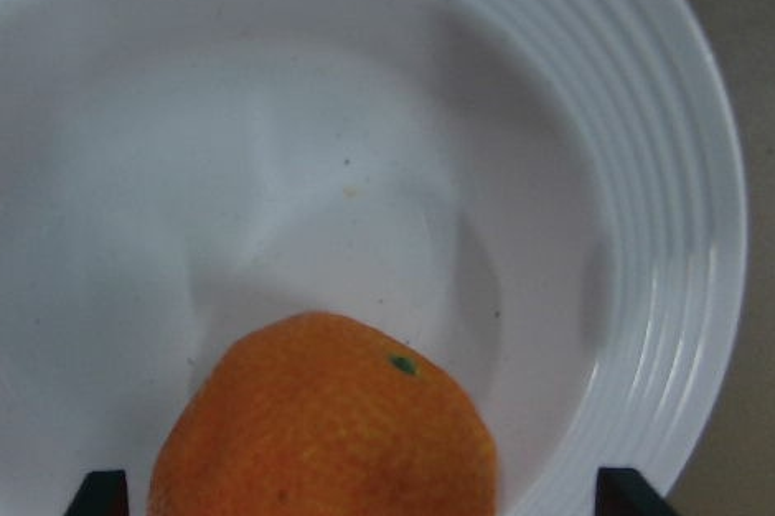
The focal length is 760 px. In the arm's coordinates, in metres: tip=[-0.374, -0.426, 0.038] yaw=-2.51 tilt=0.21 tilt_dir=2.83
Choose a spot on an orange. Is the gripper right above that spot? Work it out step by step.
Orange: pixel (325, 475)
Where the gripper would land: (353, 489)
Gap right in the picture ≈ -0.008 m
Gap up in the picture ≈ 0.016 m
Picture right, in the arm's axes = (cos(yaw), sin(yaw)) = (cos(-2.51), sin(-2.51)) = (-0.807, -0.590)
Picture up, in the arm's axes = (-sin(yaw), cos(yaw)) = (0.590, -0.807)
Move = gap right × picture right + gap up × picture up = -0.008 × (-0.807, -0.590) + 0.016 × (0.590, -0.807) = (0.016, -0.008) m
Target = tip + move = (-0.374, -0.426) + (0.016, -0.008) = (-0.358, -0.434) m
Length of the move = √(0.016² + (-0.008)²) = 0.018 m
Lined up (within 0.02 m)? 0.018 < 0.02, so yes
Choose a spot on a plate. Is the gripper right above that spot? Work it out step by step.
Plate: pixel (127, 89)
Where the gripper would land: (353, 489)
Gap right in the picture ≈ -0.043 m
Gap up in the picture ≈ 0.081 m
Picture right, in the arm's axes = (cos(yaw), sin(yaw)) = (cos(-2.51), sin(-2.51)) = (-0.807, -0.590)
Picture up, in the arm's axes = (-sin(yaw), cos(yaw)) = (0.590, -0.807)
Move = gap right × picture right + gap up × picture up = -0.043 × (-0.807, -0.590) + 0.081 × (0.590, -0.807) = (0.082, -0.040) m
Target = tip + move = (-0.374, -0.426) + (0.082, -0.040) = (-0.292, -0.466) m
Length of the move = √(0.082² + (-0.040)²) = 0.091 m
Lined up (within 0.02 m)? 0.091 ≥ 0.02, so no
